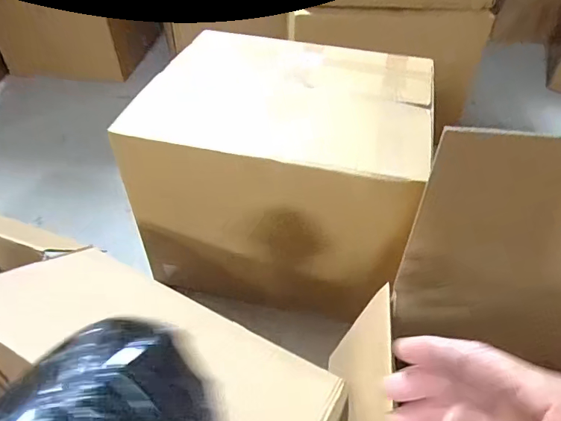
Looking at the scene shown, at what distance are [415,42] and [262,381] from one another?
0.978 m

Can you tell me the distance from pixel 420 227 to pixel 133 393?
0.292 m

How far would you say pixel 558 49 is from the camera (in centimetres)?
182.0

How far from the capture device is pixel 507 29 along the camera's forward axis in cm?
186.1

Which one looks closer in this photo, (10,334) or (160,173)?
(10,334)

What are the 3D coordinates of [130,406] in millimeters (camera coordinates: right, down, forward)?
(-85, 111, 250)

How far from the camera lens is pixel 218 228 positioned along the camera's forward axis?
794 millimetres

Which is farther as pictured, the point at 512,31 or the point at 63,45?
the point at 63,45

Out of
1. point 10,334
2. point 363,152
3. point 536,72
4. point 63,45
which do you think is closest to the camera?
point 10,334

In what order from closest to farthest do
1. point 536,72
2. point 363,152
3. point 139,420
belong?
point 139,420 → point 363,152 → point 536,72

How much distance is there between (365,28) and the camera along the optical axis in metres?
1.125

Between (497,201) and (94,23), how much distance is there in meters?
2.257

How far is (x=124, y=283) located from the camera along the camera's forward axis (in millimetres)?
592

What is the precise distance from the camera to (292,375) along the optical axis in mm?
507

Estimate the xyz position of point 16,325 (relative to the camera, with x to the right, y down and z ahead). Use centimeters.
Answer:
(-27.6, 12.0, 46.4)

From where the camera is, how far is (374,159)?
63.7 centimetres

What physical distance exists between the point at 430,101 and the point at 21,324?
27.38 inches

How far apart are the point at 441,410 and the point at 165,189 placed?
0.600 meters

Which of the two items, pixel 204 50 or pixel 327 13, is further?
pixel 327 13

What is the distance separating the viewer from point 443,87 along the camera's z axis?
1.164 m

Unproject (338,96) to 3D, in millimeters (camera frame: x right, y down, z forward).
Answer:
(107, -210, 794)

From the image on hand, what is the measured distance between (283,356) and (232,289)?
1.487 ft

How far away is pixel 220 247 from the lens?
81.8cm
